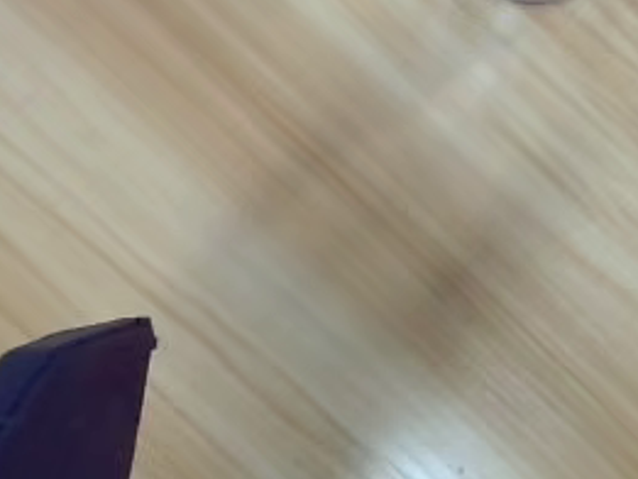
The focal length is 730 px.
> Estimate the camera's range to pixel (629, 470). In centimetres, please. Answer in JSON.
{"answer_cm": 27.7}
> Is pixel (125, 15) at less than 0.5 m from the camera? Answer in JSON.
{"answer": true}
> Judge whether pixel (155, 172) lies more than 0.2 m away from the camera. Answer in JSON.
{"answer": true}
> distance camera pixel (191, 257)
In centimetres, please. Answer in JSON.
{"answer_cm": 30.2}
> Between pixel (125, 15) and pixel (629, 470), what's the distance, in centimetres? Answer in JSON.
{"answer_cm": 27.7}
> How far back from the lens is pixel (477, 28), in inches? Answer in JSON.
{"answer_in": 12.6}
